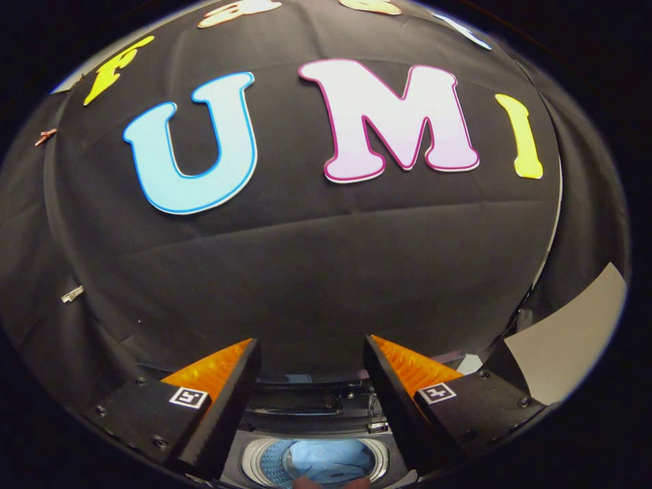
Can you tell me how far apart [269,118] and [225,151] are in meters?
0.11

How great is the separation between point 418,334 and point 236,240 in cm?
58.4

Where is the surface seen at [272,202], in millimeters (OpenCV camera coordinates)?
(-99, -90, 398)

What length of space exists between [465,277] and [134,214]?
84.2cm

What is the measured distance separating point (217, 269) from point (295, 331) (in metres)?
0.27

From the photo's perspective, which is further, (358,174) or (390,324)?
(390,324)

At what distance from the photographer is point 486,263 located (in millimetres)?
488

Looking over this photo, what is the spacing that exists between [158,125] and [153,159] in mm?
89

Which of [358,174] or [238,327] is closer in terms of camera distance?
[358,174]

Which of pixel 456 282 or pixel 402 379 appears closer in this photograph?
pixel 402 379

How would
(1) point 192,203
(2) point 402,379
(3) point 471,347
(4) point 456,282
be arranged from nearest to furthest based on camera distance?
(2) point 402,379 < (1) point 192,203 < (4) point 456,282 < (3) point 471,347

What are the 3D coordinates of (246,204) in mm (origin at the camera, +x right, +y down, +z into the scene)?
(-148, -89, 394)

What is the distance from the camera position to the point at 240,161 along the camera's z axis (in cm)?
36.1

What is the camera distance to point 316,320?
52.1 centimetres

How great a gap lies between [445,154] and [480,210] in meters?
0.17

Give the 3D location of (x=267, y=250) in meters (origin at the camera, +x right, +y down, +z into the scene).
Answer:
(-0.118, 0.014, 0.436)

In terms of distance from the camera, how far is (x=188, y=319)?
1.663ft

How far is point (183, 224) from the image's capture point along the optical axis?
0.40 metres

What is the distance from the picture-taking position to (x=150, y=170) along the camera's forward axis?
0.34m

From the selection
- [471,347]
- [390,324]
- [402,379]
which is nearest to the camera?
[402,379]

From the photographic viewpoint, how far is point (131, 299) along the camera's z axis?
0.47m

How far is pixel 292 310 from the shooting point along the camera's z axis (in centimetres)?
50.3

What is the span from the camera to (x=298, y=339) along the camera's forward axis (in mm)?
552
